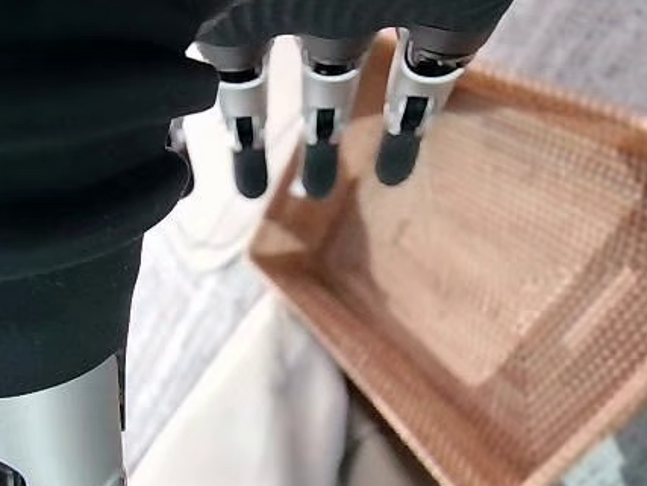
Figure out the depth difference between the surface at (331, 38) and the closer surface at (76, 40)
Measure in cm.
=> 6.9
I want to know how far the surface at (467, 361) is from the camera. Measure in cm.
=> 47.8
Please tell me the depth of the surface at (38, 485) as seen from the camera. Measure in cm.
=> 5.6
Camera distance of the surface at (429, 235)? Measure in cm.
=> 53.7
